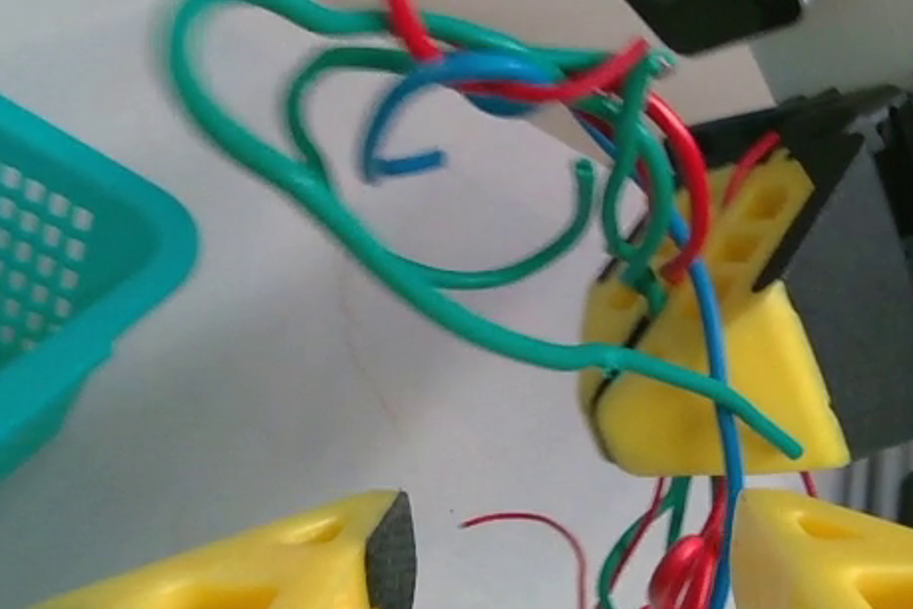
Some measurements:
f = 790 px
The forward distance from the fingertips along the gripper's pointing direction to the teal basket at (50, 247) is 18.7 cm.
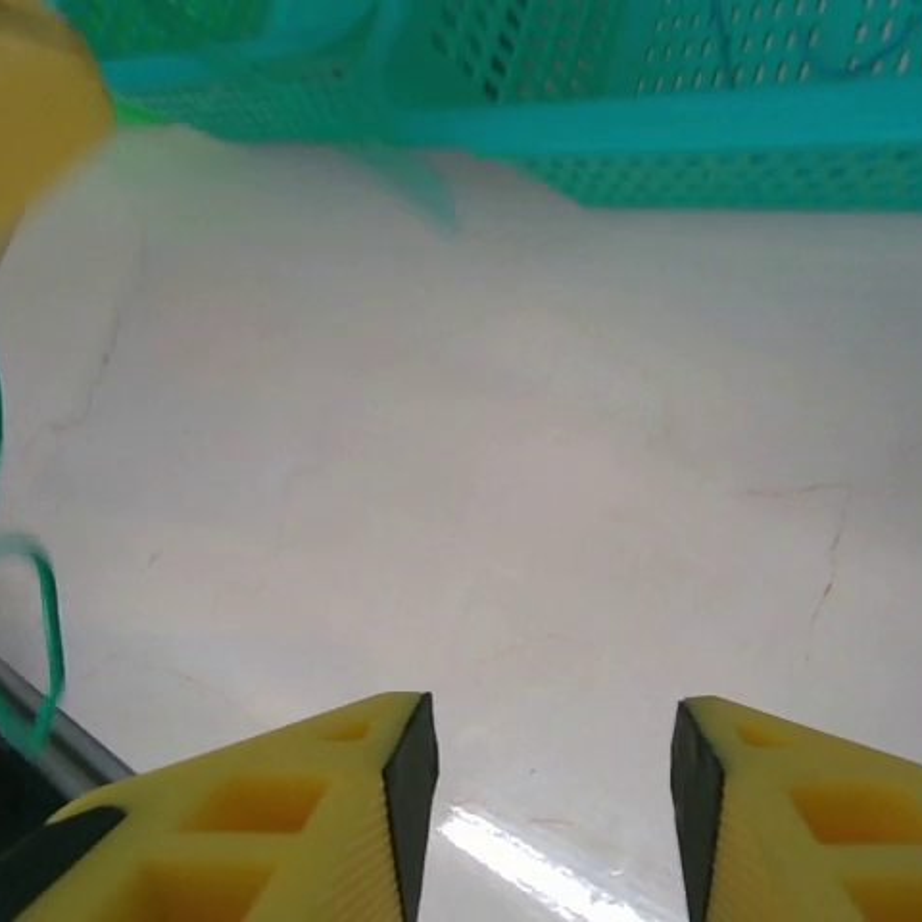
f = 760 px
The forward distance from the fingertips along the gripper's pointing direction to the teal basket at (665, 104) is 15.0 cm.
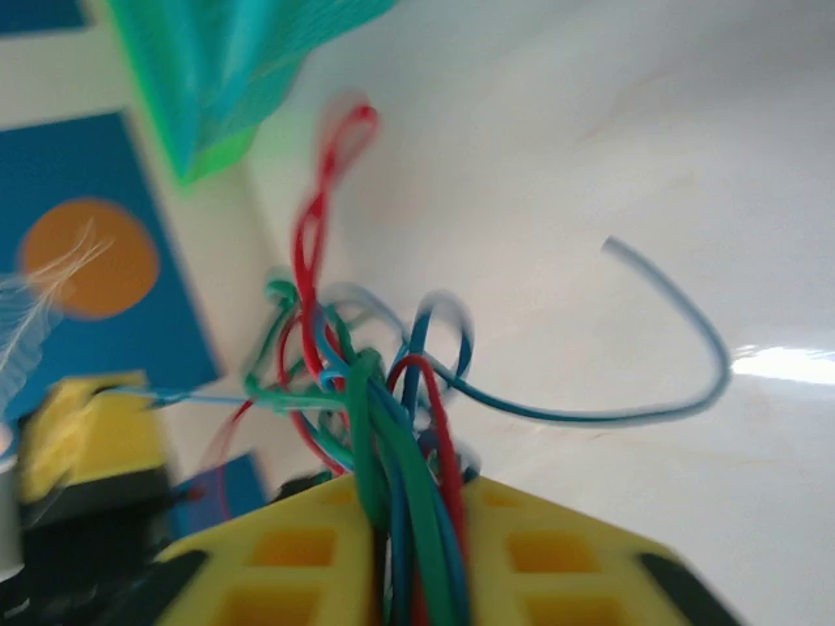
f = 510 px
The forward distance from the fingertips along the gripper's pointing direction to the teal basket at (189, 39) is 22.5 cm.
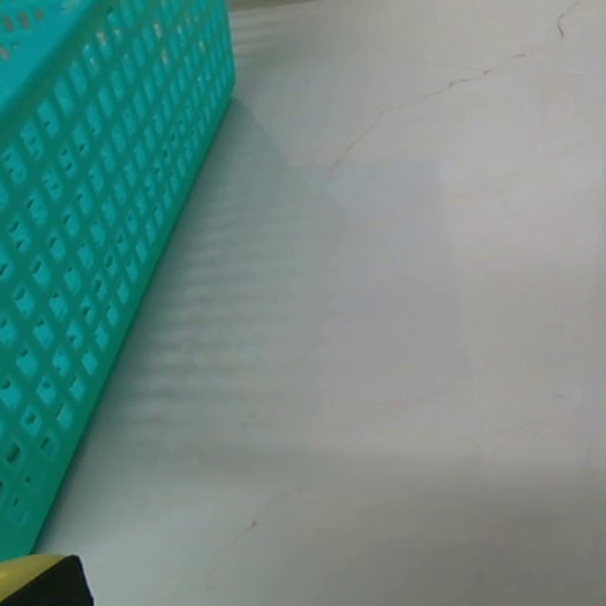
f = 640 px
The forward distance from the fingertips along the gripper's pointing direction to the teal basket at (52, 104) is 11.0 cm.
